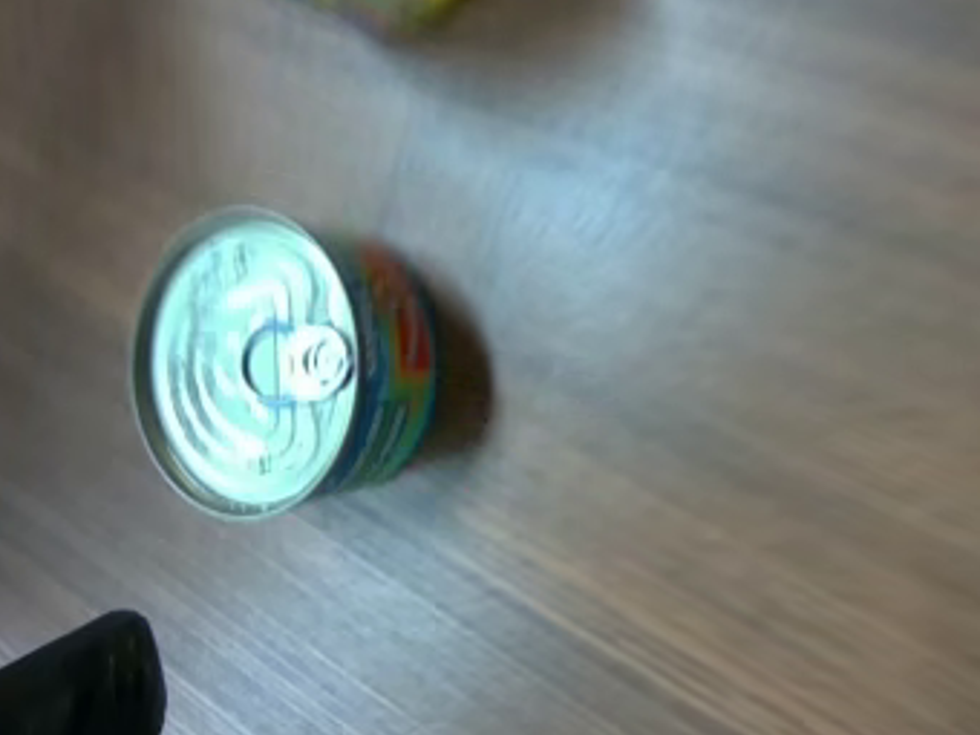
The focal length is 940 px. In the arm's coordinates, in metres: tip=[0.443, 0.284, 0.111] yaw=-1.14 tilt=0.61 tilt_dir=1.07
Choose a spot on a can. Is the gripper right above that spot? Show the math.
Can: pixel (283, 335)
Where the gripper would land: (819, 506)
Offset right in the image ~ -0.122 m
Offset up in the image ~ 0.036 m
Image right, in the arm's axes = (cos(yaw), sin(yaw)) = (cos(-1.14), sin(-1.14)) = (0.418, -0.909)
Image up, in the arm's axes = (-sin(yaw), cos(yaw)) = (0.909, 0.418)
Move = offset right * image right + offset up * image up = -0.122 * (0.418, -0.909) + 0.036 * (0.909, 0.418) = (-0.018, 0.126) m
New position = tip + move = (0.443, 0.284) + (-0.018, 0.126) = (0.425, 0.410) m
Length of the move = sqrt((-0.018)**2 + 0.126**2) = 0.127 m
Lined up (within 0.02 m)? 0.127 >= 0.02, so no
